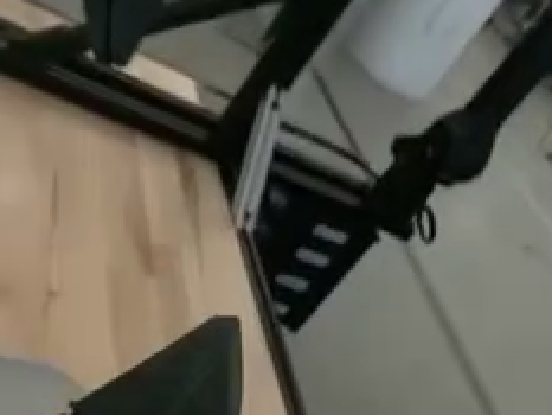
(1) Tell me which of the surface at 41,138 and the surface at 479,5 is more distant from the lens. Reply in plain English.
Solution: I think the surface at 479,5.
(2) What depth does the camera see the surface at 216,226 at? A rough figure will do. Reply in plain English.
Solution: It's roughly 77 centimetres from the lens.
(3) If I'm looking through this camera, how far away is the surface at 309,288? A rough figure will do. Reply in plain English.
Solution: The surface at 309,288 sits about 96 centimetres away.
(4) I'd like to know which is nearer the camera: the surface at 53,314 or the surface at 193,254. Reply in plain English.
Solution: The surface at 53,314 is closer.
(5) What depth does the camera see the surface at 413,195 at? A rough figure will do. Reply in plain English.
Solution: I'd estimate 90 centimetres.
(6) Please compute the straight-line distance between the surface at 53,314 and the surface at 479,5. A rough figure will do. Reply in plain English.
Solution: roughly 311 centimetres
